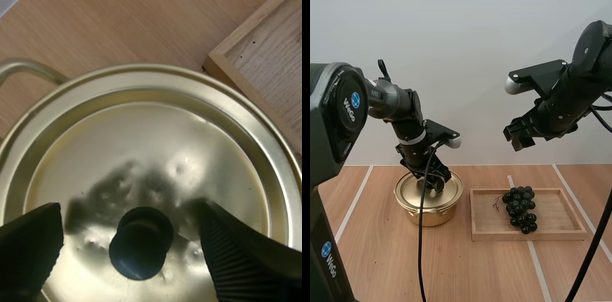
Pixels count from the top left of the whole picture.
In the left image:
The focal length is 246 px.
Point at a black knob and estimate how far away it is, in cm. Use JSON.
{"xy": [140, 244], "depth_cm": 9.8}
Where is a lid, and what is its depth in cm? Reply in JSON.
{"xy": [158, 152], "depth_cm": 12.9}
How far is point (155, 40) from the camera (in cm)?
20.0
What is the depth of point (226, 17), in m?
0.197
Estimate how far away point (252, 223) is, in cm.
12.7
